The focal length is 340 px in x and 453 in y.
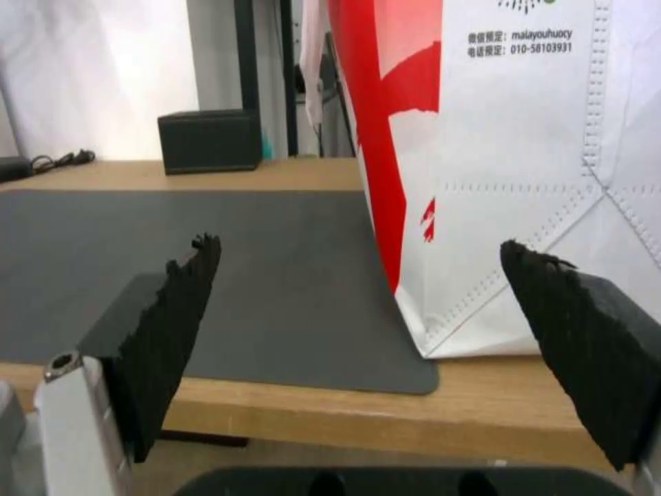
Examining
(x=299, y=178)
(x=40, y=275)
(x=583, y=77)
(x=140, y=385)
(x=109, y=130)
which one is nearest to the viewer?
(x=140, y=385)

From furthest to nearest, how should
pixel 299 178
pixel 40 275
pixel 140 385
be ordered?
1. pixel 299 178
2. pixel 40 275
3. pixel 140 385

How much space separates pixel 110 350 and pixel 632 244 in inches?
12.43

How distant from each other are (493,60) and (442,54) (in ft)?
0.109

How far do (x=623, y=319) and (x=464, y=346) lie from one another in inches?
7.92

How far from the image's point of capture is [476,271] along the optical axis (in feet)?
0.836

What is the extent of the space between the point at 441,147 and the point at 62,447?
0.761 feet

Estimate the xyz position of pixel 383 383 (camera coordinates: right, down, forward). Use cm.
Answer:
(4.3, 8.3, 27.4)

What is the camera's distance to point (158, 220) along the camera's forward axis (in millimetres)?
553

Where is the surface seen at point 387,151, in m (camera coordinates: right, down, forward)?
(0.042, -0.055, 0.252)

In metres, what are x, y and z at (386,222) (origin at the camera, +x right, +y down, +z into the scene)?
(0.045, -0.015, 0.269)

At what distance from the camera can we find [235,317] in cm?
34.7

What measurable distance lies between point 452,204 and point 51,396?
234 millimetres

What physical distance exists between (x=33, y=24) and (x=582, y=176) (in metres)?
1.226

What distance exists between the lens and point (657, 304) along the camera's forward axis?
24.4cm

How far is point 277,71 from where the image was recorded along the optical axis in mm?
1419

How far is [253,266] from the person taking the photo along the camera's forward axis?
0.429 meters

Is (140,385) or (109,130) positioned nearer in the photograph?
(140,385)

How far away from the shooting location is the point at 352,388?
0.272 m

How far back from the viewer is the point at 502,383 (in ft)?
0.893

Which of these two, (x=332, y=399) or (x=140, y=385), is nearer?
(x=140, y=385)

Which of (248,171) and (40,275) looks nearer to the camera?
(40,275)

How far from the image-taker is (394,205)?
0.850 feet
